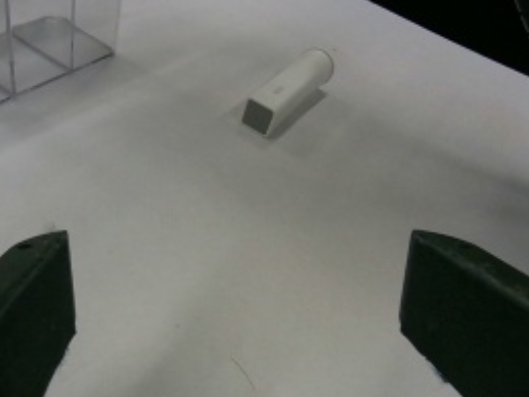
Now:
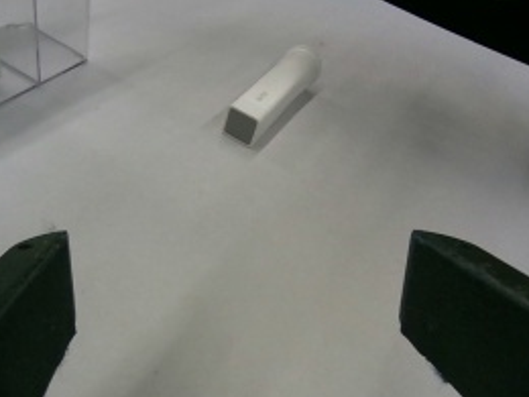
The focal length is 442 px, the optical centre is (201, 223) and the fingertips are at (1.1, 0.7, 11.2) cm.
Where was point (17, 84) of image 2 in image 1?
[50, 70]
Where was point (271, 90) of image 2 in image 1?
[287, 85]
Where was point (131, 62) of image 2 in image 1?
[155, 56]
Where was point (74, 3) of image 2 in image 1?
[105, 1]
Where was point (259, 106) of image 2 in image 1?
[276, 99]
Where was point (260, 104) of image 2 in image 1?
[277, 97]
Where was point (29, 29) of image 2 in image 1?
[64, 22]
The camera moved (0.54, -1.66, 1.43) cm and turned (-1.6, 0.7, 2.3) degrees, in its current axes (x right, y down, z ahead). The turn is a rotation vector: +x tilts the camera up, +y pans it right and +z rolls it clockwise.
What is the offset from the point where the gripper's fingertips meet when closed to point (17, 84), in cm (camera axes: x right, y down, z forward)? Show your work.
Same point in image 1: (50, 70)
Lens distortion: small
With the camera's turn undone = (50, 70) rotated by (1.6, -0.7, -2.3) degrees = (36, 62)
Parallax in y = 62 - 84 = -22 px
Pixels from centre = 62 - 223 = -161 px
Depth = (focal length × move down - pixels from centre × move ahead) / parallax = (442 × (-1.66) - (-161) × 1.43) / (-22) = (-733.72 - (-230.23)) / (-22) = -503.49 / (-22) = 22.9 cm
Right of the camera = (x - centre x) × depth / focal length = (17 - 201) × 22.9 / 442 = -9.5 cm
Down from the camera = (y - centre y) × depth / focal length = (84 - 223) × 22.9 / 442 = -7.2 cm
From the fingertips = (right, down, depth) - fingertips = (-9.5, -7.2, 22.9) - (1.1, 0.7, 11.2) = (-10.6, -7.9, 11.7) cm
If I closed now, would that point be between the fingertips? no
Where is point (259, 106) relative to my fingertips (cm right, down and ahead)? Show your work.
Same point in image 1: (276, 99)
Lens distortion: small
With the camera's turn undone = (276, 99) rotated by (1.6, -0.7, -2.3) degrees = (266, 83)
Parallax in y = 83 - 106 = -23 px
Pixels from centre = 83 - 223 = -140 px
Depth = (focal length × move down - pixels from centre × move ahead) / parallax = (442 × (-1.66) - (-140) × 1.43) / (-23) = (-733.72 - (-200.2)) / (-23) = -533.52 / (-23) = 23.2 cm
Right of the camera = (x - centre x) × depth / focal length = (259 - 201) × 23.2 / 442 = 3.0 cm
Down from the camera = (y - centre y) × depth / focal length = (106 - 223) × 23.2 / 442 = -6.1 cm
From the fingertips = (right, down, depth) - fingertips = (3.0, -6.1, 23.2) - (1.1, 0.7, 11.2) = (1.9, -6.8, 12.0) cm
If I closed now, would that point be between the fingertips? no
